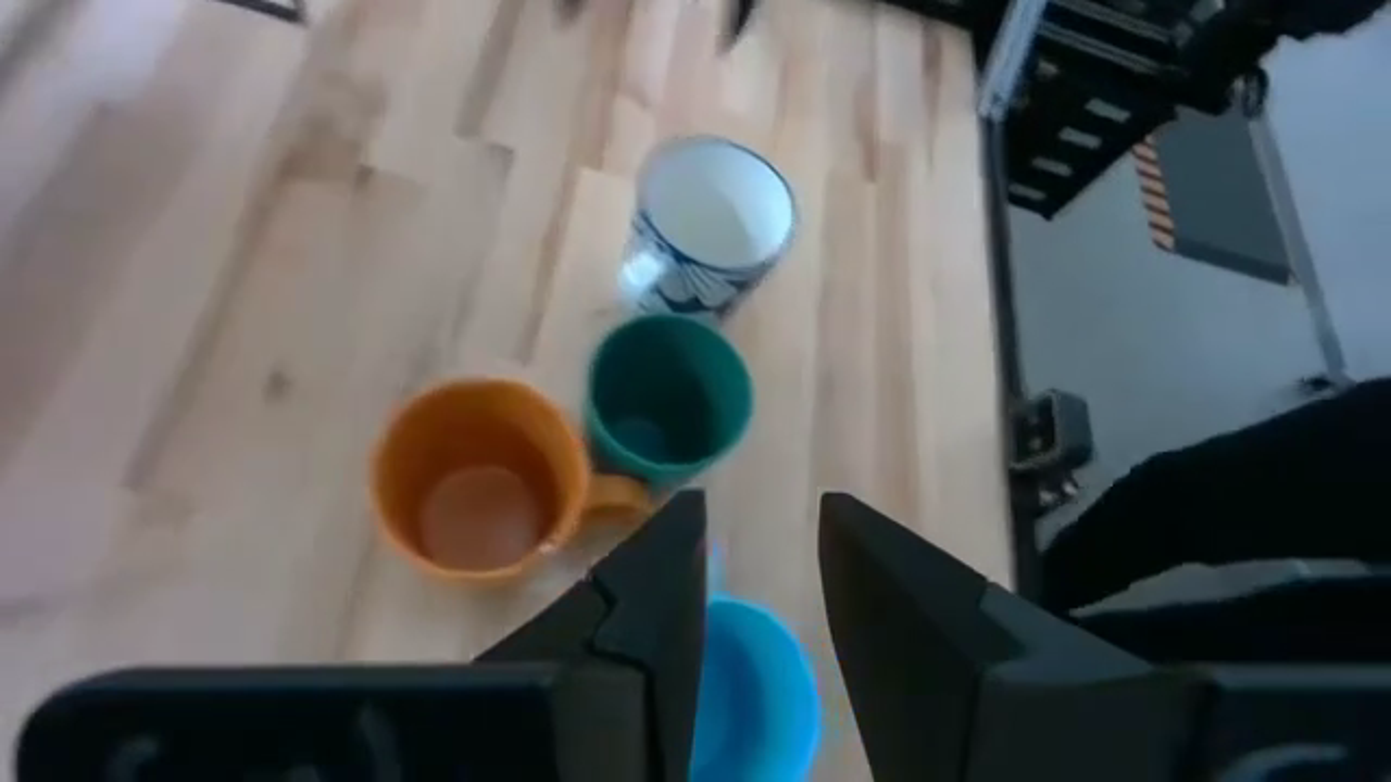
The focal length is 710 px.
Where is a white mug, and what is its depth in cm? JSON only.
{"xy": [718, 207], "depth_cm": 37.0}
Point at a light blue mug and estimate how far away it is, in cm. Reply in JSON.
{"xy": [755, 741], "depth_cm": 32.5}
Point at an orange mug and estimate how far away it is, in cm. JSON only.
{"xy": [490, 489], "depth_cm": 37.5}
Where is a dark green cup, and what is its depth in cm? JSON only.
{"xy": [668, 405], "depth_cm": 40.2}
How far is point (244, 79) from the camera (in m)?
0.440
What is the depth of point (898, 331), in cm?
49.7
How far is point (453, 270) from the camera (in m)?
0.427
